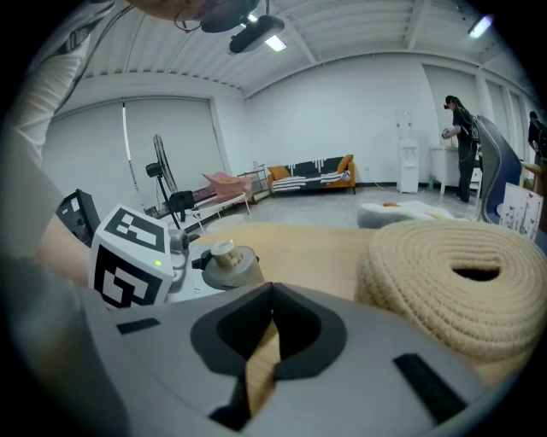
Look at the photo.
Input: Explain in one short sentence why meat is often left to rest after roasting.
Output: Resting helps the meat keep its juices when it is cut.
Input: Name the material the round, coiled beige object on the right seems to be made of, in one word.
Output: Rope
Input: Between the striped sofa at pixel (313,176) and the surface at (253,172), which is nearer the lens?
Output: striped sofa at pixel (313,176)
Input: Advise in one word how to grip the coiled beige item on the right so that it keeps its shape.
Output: Gently
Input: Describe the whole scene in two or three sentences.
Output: A gripper with dark jaws is in the foreground over a light wooden table, with a coiled beige item on the right and a cube with black-and-white markers on the left. Behind it is a bright white room with an orange sofa, a large standing fan and a water dispenser. A person in dark clothes stands towards the right.
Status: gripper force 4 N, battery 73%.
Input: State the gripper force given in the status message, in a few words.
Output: 4 N
